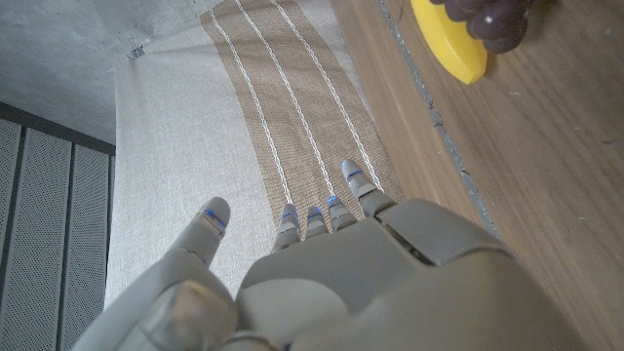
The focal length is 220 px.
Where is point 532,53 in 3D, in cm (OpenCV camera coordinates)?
(13.9, -7.2, 13.4)

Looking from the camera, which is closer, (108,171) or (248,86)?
(248,86)

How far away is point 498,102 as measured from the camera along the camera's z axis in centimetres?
17.0

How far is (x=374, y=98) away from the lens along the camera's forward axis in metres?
0.511

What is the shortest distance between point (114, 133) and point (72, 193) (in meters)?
0.387

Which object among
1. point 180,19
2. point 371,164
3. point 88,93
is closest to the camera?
point 371,164

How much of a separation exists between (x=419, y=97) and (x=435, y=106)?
3.6 centimetres

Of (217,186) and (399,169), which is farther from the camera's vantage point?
(217,186)

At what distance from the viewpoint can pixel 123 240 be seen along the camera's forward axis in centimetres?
62.7

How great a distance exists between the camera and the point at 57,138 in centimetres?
118.7

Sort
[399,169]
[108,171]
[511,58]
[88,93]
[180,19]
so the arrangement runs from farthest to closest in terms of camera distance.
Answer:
1. [108,171]
2. [88,93]
3. [180,19]
4. [399,169]
5. [511,58]

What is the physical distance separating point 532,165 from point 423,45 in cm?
16.2

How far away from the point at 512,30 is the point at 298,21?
2.421ft

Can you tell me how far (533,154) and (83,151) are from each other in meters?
1.858

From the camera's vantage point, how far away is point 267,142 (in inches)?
24.21

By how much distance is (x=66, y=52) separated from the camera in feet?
3.007

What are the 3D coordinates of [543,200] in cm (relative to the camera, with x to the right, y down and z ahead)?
(17.0, 1.3, 15.7)

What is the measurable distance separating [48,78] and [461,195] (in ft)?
5.259

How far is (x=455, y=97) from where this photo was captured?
22.0 centimetres

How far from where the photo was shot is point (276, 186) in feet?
1.867

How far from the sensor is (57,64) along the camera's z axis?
949mm

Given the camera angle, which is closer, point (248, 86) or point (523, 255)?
point (523, 255)

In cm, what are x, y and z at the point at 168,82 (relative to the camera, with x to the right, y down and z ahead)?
(-50.4, -32.8, 79.2)
